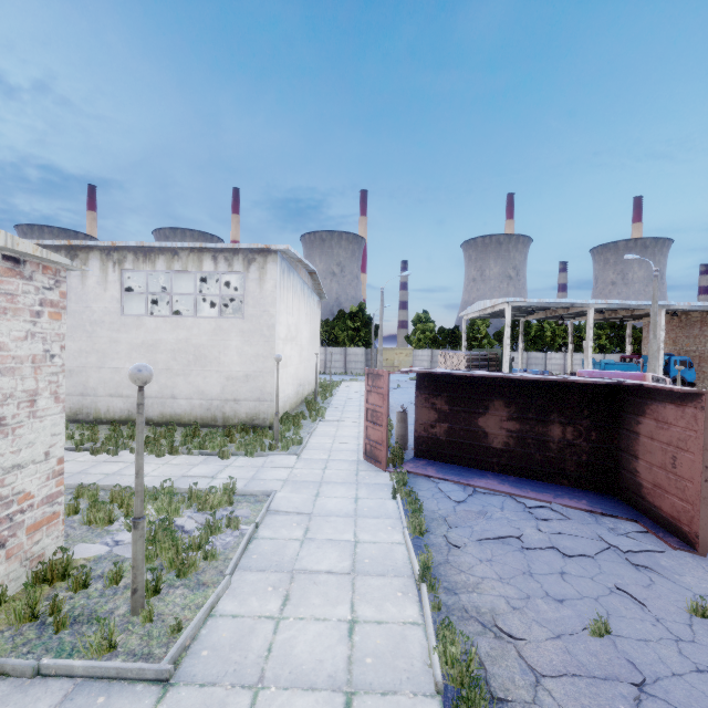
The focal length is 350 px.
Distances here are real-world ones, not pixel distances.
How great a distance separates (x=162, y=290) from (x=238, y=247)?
18.5 m

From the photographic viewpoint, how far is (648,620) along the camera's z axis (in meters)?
5.05

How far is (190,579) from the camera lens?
5.67 metres

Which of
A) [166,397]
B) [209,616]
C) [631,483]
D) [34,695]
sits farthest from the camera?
[166,397]

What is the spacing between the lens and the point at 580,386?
31.2ft

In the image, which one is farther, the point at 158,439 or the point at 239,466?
the point at 158,439

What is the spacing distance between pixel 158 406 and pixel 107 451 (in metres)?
4.26

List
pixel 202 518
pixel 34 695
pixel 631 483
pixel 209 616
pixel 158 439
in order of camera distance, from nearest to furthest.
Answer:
pixel 34 695 < pixel 209 616 < pixel 202 518 < pixel 631 483 < pixel 158 439

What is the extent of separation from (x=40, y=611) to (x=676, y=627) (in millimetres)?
8840

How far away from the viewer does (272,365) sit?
15.7 metres

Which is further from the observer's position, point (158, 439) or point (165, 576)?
point (158, 439)

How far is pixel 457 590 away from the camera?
219 inches

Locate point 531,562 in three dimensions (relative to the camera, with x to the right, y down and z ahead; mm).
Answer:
(3188, 3744, 6355)

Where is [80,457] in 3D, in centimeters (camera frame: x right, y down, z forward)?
(-885, 334, 1145)

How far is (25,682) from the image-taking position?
12.8ft

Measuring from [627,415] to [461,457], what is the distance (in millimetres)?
4483

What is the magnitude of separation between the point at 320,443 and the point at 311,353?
13682 mm

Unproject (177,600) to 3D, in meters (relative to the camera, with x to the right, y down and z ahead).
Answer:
(-2.59, 3.62, 5.20)

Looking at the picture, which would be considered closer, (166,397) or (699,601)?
(699,601)

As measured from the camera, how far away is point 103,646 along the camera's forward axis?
425cm

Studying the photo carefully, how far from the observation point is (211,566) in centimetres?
600

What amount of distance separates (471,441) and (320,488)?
4.88 meters

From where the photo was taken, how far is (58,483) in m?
5.95
